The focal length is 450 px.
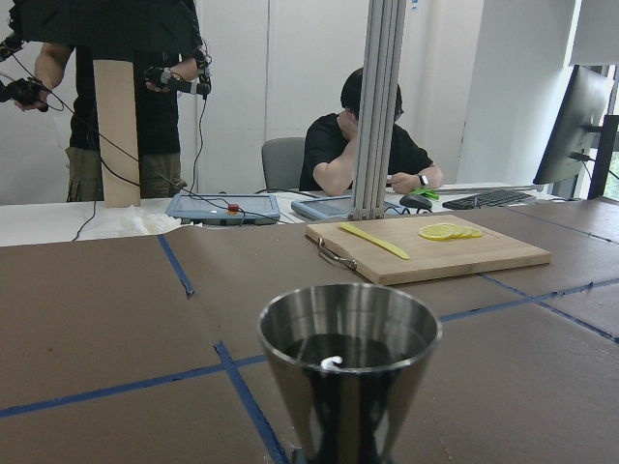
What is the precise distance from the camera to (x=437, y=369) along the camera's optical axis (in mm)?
420

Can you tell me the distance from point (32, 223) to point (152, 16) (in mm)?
607

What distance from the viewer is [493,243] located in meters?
0.750

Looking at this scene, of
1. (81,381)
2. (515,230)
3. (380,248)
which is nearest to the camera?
(81,381)

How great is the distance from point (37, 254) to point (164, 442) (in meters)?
0.439

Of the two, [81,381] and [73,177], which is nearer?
[81,381]

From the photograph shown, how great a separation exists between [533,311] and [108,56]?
1.147 meters

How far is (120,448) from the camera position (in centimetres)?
30.7

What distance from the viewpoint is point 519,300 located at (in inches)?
22.78

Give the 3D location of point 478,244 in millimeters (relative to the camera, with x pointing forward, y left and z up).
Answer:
(739, -276, -16)

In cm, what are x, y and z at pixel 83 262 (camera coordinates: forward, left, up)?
(61.4, 30.9, -3.8)

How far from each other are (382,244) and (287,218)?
58.9 centimetres

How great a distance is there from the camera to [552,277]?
661mm

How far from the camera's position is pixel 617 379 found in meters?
0.421

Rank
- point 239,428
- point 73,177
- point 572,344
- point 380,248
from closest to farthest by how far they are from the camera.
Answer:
point 239,428 < point 572,344 < point 380,248 < point 73,177

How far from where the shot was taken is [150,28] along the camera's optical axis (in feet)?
3.864

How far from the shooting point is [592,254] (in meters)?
0.779

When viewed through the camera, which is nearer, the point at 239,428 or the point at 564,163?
the point at 239,428

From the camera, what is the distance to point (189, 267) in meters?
0.620

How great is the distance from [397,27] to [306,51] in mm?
2086

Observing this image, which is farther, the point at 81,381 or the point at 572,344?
the point at 572,344

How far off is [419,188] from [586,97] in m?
0.601

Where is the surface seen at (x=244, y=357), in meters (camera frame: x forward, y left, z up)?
(0.421, 0.062, -0.115)
